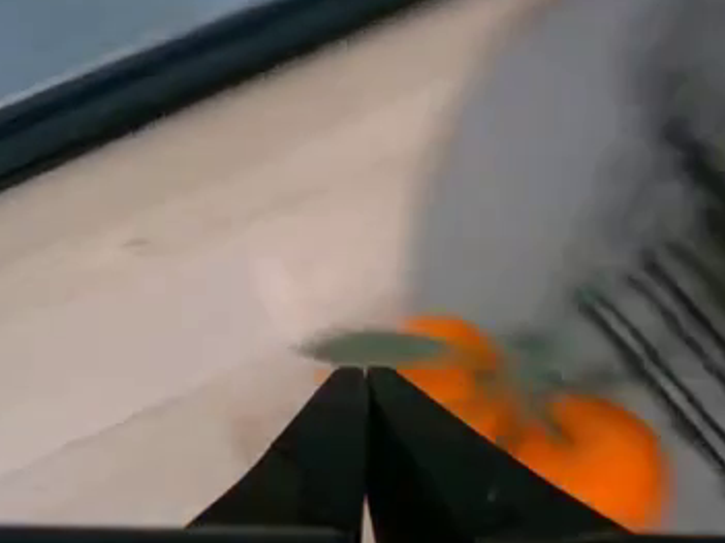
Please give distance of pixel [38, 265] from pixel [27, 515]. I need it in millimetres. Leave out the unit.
92
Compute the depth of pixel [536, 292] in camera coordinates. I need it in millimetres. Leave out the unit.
256
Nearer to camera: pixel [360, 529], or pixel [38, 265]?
pixel [360, 529]
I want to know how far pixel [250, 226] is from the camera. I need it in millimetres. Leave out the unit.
257
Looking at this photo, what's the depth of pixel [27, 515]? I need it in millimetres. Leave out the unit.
214
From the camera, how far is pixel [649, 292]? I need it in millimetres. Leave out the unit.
260
